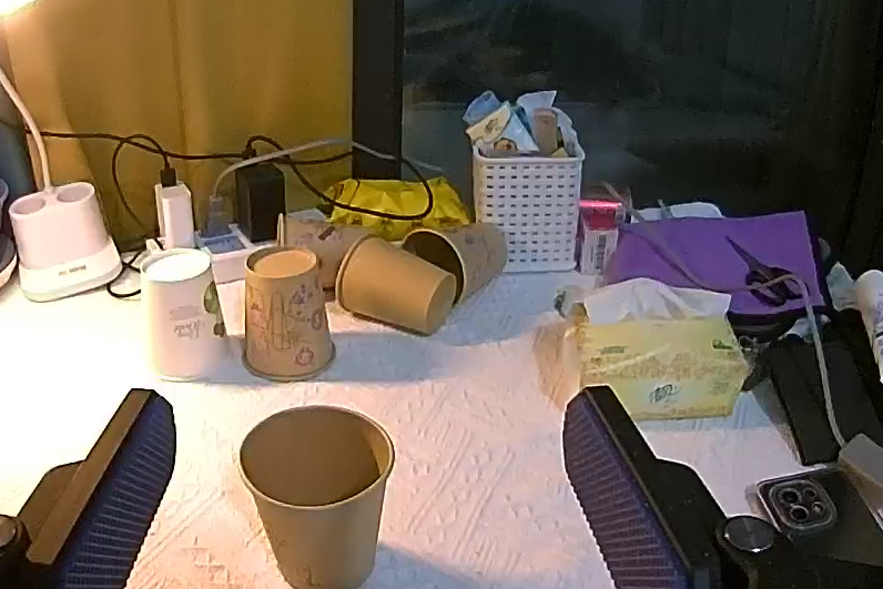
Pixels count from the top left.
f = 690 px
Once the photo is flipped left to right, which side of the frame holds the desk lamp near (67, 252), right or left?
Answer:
Right
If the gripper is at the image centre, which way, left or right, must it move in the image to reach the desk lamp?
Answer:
Left
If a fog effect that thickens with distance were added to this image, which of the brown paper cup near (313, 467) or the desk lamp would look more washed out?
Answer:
The desk lamp
